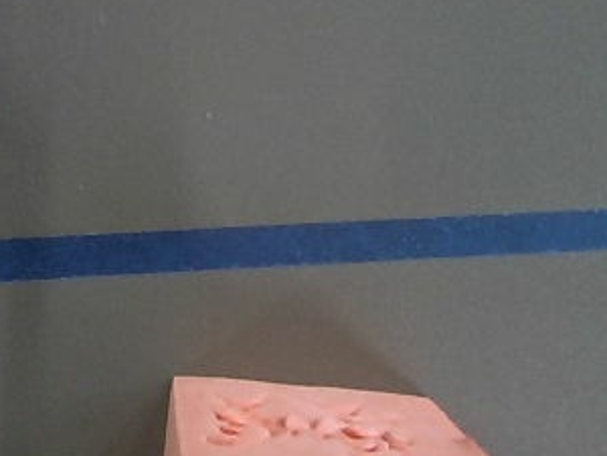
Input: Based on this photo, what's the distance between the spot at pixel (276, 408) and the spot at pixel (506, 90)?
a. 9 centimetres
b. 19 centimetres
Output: a
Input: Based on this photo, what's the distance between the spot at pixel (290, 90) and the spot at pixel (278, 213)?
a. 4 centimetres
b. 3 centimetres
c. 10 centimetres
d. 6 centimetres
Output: b
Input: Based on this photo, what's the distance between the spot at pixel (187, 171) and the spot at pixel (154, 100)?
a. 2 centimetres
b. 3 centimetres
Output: a
